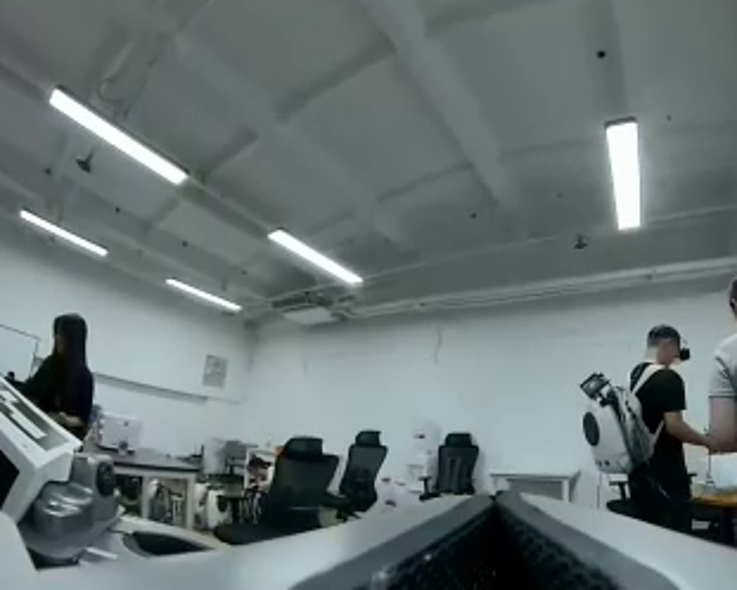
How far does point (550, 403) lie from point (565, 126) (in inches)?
106.29

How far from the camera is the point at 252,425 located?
581.7cm

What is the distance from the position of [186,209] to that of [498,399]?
4.386m

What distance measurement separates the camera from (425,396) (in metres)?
4.132

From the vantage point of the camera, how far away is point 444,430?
12.530ft

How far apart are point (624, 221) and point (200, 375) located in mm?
6286

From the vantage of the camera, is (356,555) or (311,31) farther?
(311,31)

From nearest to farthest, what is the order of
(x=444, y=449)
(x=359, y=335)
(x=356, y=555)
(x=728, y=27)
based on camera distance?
(x=356, y=555) → (x=728, y=27) → (x=444, y=449) → (x=359, y=335)

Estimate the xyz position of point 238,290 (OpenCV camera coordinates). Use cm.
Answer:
(-207.5, -8.4, 594.2)

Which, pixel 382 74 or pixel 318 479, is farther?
pixel 382 74

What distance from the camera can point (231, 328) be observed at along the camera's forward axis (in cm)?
644.1

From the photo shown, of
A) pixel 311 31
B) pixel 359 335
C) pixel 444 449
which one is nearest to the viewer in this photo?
pixel 311 31

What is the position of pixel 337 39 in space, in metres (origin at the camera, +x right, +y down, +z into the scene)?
(-0.334, -1.860, 2.454)

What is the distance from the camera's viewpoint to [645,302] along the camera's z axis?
2947mm

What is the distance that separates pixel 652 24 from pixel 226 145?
3838 millimetres

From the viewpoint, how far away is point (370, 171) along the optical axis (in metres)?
3.703

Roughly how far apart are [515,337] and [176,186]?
4.235 meters

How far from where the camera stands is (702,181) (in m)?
2.383

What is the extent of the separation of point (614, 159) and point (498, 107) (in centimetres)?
118.9

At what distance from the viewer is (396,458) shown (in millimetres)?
4032

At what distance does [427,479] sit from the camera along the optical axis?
137.91 inches

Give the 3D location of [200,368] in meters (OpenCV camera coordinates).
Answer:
(-2.799, 1.147, 6.000)

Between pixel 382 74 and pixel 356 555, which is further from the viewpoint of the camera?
pixel 382 74
